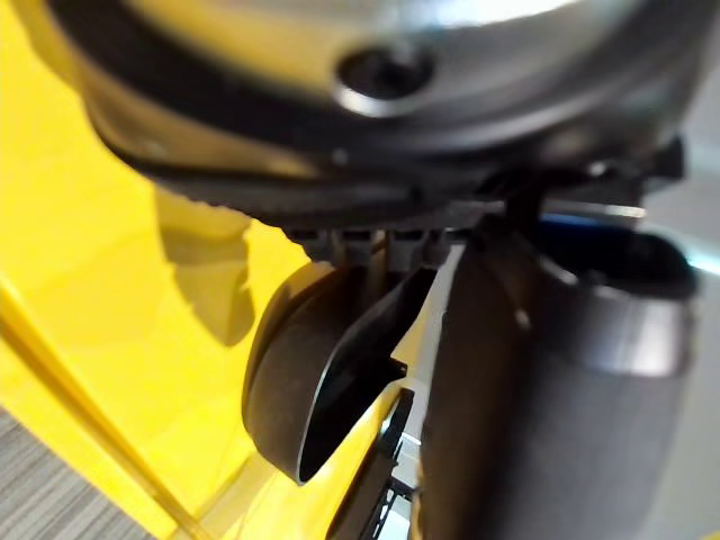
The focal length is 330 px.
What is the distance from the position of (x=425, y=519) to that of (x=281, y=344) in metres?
0.123

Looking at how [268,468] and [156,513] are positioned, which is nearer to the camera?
[156,513]

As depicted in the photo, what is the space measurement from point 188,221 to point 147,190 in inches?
0.68

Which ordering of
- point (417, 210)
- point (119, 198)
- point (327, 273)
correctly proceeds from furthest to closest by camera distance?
point (327, 273)
point (119, 198)
point (417, 210)

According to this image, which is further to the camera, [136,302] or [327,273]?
[327,273]

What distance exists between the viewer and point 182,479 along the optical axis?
0.564ft

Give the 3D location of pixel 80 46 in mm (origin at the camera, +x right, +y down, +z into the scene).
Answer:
(-38, -31, 42)

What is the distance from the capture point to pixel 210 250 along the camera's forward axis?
0.130 metres

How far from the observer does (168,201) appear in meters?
0.107

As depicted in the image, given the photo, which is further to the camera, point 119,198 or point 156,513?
point 156,513

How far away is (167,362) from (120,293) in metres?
0.041

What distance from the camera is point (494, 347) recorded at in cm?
5.0

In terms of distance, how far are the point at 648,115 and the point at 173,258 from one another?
0.130m

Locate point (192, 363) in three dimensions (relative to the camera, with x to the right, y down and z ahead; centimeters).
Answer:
(-8.0, 3.3, 14.7)

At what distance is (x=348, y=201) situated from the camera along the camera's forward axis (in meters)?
0.061

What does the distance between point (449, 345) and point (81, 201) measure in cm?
9.8

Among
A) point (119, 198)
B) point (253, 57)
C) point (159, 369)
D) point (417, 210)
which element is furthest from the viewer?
point (159, 369)

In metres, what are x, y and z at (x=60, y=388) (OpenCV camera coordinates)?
(-0.096, 0.031, 0.102)

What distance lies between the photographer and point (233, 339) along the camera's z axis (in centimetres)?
16.3

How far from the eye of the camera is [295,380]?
0.534 ft

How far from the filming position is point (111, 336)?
0.108 meters

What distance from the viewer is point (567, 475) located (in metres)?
0.046
